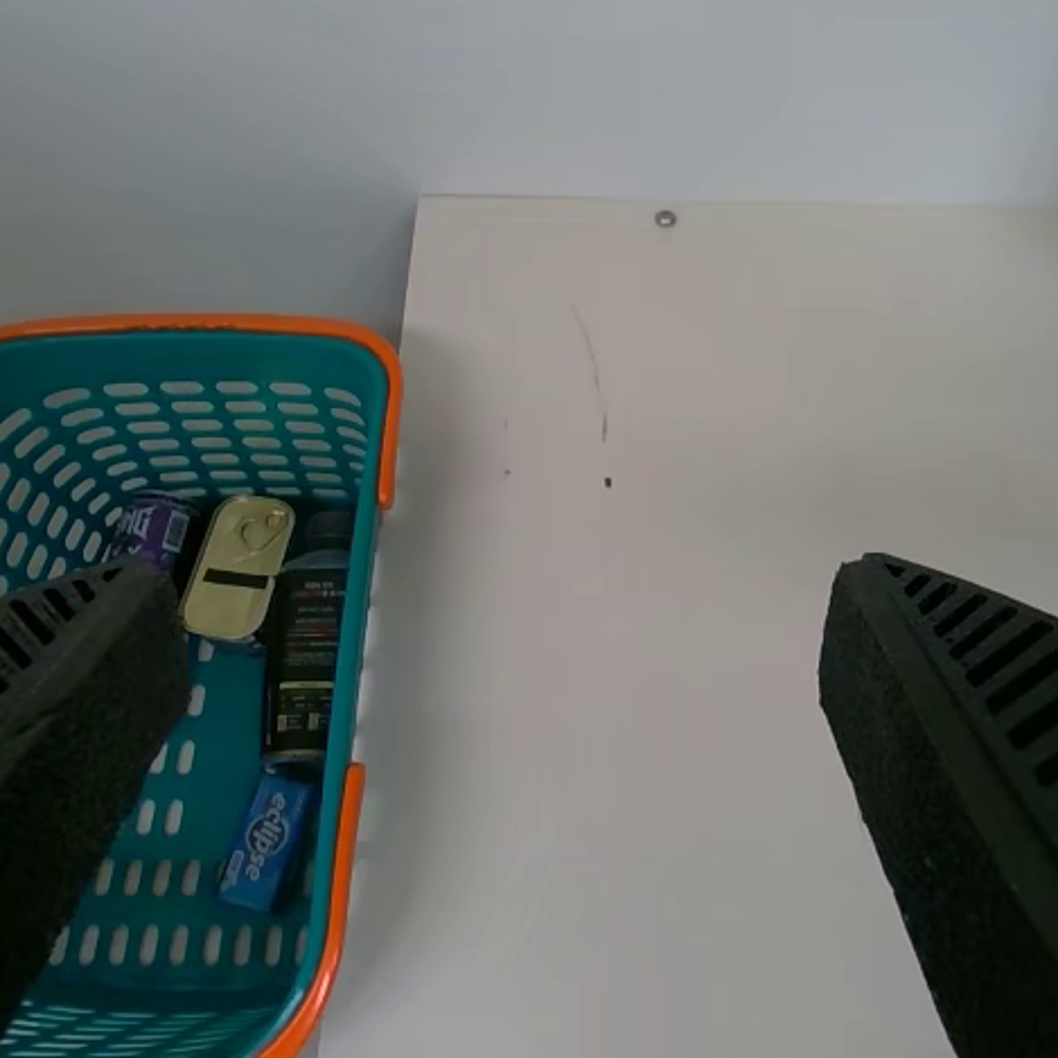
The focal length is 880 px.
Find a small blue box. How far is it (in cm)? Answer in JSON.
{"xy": [274, 826], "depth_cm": 52.8}
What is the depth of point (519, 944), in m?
0.396
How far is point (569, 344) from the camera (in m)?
0.553
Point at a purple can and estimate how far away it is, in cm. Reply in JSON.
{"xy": [152, 529], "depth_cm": 58.1}
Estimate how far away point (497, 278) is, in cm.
57.9
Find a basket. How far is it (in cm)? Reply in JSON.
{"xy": [3, 459], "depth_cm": 51.9}
